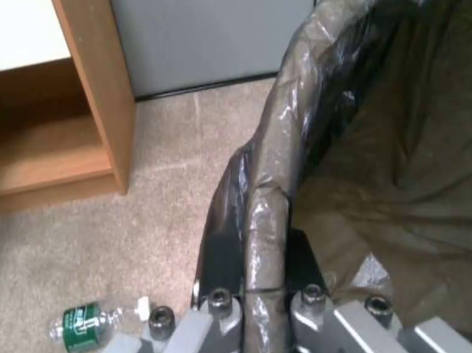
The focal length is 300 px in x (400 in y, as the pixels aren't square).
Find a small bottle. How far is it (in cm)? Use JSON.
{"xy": [85, 325], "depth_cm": 54.2}
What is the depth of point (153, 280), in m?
0.637
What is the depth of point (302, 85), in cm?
11.2
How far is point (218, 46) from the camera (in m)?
0.911
